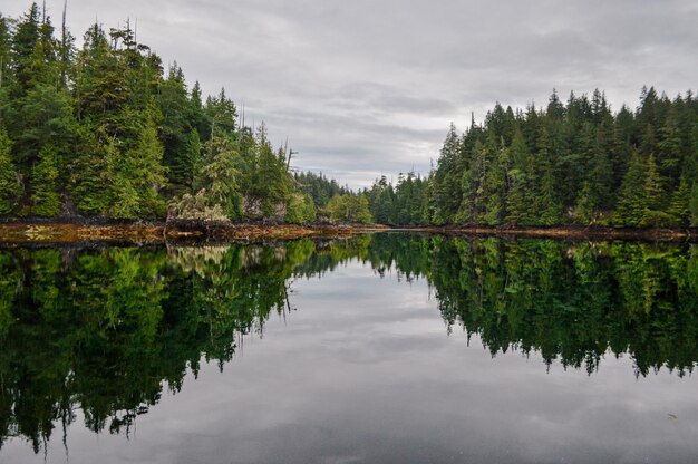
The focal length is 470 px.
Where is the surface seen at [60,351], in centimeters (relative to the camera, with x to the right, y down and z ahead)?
(-588, 244, 962)

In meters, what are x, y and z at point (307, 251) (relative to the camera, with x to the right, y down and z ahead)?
(-3.69, 1.72, 41.66)

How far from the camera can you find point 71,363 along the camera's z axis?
8961 millimetres

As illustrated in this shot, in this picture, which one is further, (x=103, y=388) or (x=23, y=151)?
(x=23, y=151)

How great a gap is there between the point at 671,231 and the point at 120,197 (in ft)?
238

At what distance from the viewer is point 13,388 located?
757 cm

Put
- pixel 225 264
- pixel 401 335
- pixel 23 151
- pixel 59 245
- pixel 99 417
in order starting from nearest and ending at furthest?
pixel 99 417 → pixel 401 335 → pixel 225 264 → pixel 59 245 → pixel 23 151

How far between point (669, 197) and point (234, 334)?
246 feet

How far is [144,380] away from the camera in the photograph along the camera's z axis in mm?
8281

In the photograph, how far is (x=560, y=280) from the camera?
71.7 ft

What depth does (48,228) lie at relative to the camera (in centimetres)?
4950

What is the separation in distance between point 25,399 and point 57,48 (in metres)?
74.7

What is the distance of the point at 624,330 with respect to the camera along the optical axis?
41.5 ft

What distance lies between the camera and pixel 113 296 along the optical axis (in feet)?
51.9

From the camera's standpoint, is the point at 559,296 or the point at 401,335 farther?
the point at 559,296

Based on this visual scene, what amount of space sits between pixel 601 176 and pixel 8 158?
81.6 meters

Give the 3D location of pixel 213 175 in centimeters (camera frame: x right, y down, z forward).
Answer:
(-1763, -733, 6138)

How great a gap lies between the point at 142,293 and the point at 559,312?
13.8 meters

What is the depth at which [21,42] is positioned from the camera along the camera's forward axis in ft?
203

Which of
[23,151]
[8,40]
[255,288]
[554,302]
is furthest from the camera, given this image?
[8,40]

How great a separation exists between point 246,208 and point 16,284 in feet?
183

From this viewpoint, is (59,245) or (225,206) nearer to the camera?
(59,245)

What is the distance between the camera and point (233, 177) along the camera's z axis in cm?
6300
